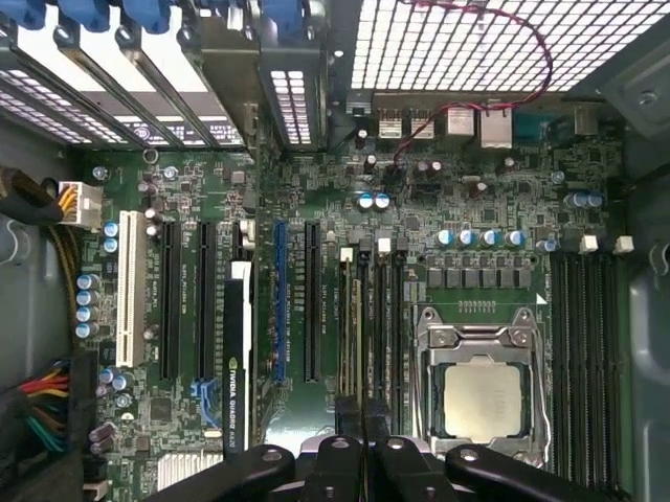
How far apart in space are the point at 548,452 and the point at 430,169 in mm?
174

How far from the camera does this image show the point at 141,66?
148 millimetres

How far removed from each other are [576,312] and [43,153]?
307 millimetres

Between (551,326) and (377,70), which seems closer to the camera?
(377,70)

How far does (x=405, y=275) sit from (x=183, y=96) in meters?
0.15

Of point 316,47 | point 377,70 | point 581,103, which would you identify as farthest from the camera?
point 581,103

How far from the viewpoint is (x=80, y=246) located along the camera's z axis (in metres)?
0.24

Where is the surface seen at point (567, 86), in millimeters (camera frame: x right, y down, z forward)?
(117, -85, 204)

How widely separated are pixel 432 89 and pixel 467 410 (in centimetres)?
17.5

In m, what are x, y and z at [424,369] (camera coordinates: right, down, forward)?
(0.052, 0.064, 0.237)

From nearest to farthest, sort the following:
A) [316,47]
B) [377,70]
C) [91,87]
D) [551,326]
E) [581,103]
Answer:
1. [316,47]
2. [91,87]
3. [377,70]
4. [581,103]
5. [551,326]

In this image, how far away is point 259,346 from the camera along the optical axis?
17.3 cm

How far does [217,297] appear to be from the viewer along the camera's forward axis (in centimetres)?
23.8

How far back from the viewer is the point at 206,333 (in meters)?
0.24

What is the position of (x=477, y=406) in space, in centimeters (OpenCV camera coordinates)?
(8.1, 8.4, 23.1)

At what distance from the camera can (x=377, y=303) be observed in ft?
0.78

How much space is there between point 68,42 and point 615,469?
1.081ft

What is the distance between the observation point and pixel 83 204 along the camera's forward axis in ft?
0.73

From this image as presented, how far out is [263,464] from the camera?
0.333 feet

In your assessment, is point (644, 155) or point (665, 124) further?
point (644, 155)

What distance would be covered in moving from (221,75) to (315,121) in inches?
2.29

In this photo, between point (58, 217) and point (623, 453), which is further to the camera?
point (623, 453)

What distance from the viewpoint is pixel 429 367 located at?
0.774 feet
